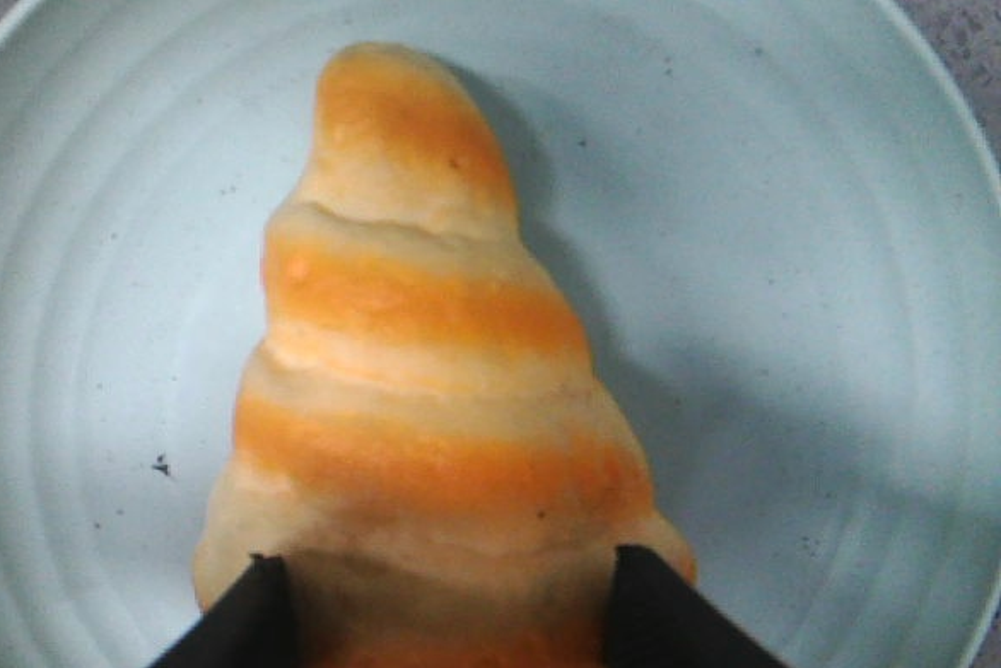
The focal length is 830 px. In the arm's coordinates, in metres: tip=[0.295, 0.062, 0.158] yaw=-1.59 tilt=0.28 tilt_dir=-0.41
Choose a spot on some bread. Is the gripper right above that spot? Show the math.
Bread: pixel (441, 468)
Where the gripper would land: (465, 616)
Offset right in the picture ≈ -0.002 m
Offset up in the picture ≈ 0.020 m
Picture right, in the arm's axes = (cos(yaw), sin(yaw)) = (cos(-1.59), sin(-1.59)) = (-0.019, -1.000)
Picture up, in the arm's axes = (-sin(yaw), cos(yaw)) = (1.000, -0.019)
Move = offset right * picture right + offset up * picture up = -0.002 * (-0.019, -1.000) + 0.020 * (1.000, -0.019) = (0.020, 0.002) m
Goal = tip + move = (0.295, 0.062) + (0.020, 0.002) = (0.315, 0.064) m
Length of the move = sqrt(0.020^2 + 0.002^2) = 0.02010 m
Lined up (within 0.02 m)? 0.02010 >= 0.02, so no
